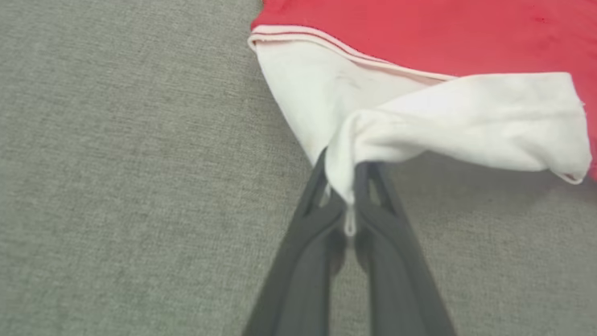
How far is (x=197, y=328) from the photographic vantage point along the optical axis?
0.16 metres

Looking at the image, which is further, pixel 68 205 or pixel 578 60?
pixel 578 60

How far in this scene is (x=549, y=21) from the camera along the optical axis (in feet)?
0.95

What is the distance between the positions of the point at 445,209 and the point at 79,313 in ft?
0.52

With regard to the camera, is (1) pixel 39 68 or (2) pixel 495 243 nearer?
(2) pixel 495 243

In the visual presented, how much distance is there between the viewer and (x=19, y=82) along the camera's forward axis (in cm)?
20.1

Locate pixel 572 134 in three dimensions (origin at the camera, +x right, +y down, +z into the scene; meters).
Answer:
(0.114, -0.013, 0.146)

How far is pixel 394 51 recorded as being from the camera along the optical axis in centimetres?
23.6

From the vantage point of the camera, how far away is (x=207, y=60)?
221 mm

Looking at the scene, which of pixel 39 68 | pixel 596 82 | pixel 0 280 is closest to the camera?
pixel 0 280

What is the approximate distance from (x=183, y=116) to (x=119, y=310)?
8.8cm

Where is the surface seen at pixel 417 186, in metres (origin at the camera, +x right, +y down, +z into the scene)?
(0.060, 0.010, 0.193)

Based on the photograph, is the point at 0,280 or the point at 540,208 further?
the point at 540,208

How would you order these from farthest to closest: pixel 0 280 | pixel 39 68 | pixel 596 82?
1. pixel 596 82
2. pixel 39 68
3. pixel 0 280

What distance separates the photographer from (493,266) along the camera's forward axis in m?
0.18

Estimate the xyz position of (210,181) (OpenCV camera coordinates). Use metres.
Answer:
(-0.038, 0.005, 0.184)

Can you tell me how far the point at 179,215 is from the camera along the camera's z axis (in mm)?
176

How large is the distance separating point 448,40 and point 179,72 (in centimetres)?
17.4

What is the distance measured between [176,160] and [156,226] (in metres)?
0.03

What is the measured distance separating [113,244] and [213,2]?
6.22 inches

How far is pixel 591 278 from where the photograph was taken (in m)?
0.18

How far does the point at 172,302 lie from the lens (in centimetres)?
16.2

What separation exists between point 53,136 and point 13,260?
2.14 inches
